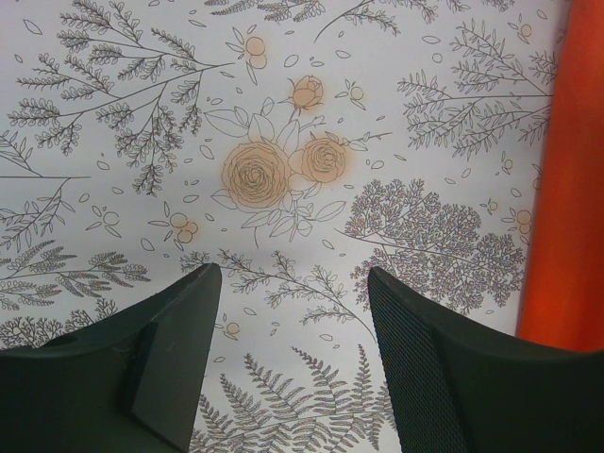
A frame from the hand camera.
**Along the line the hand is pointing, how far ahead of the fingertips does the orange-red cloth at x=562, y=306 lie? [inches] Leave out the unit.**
1.5

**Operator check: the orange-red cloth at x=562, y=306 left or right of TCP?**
right

